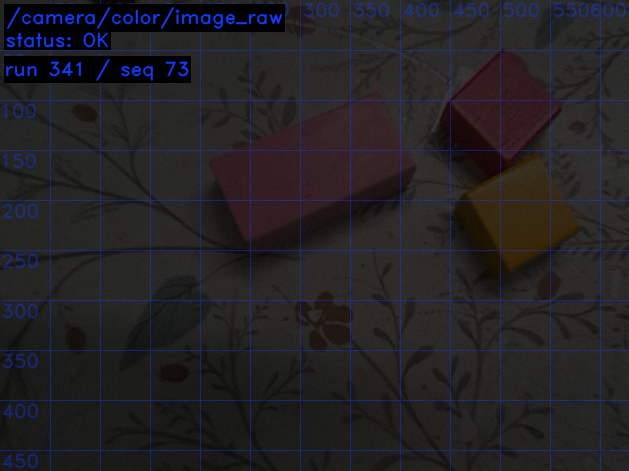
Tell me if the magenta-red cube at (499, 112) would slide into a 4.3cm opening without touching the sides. yes
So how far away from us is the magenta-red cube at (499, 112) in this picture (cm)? 18.6cm
